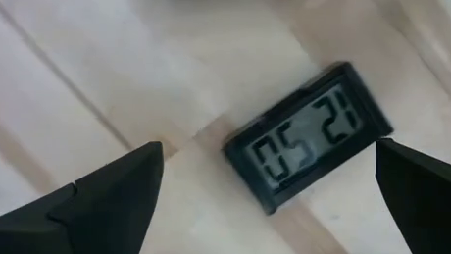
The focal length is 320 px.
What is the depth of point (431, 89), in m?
0.141
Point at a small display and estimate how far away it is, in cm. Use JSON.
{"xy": [321, 126], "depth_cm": 13.1}
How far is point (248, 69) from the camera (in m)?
0.138
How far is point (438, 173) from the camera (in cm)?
7.8
